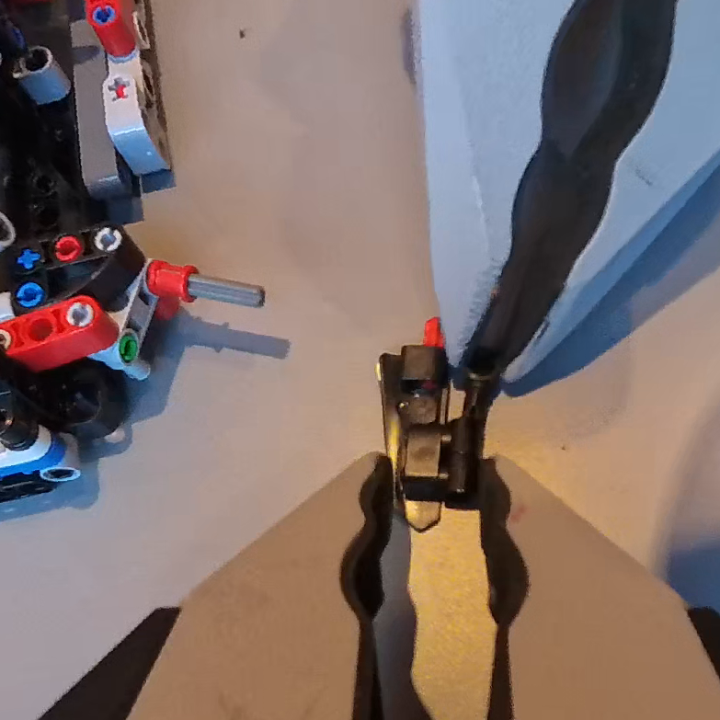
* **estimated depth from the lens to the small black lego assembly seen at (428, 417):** 15.4 centimetres
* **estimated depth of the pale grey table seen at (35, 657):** 15.0 centimetres
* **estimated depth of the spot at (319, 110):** 20.2 centimetres
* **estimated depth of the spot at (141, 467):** 16.6 centimetres
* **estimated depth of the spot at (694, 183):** 14.1 centimetres
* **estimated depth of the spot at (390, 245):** 18.2 centimetres
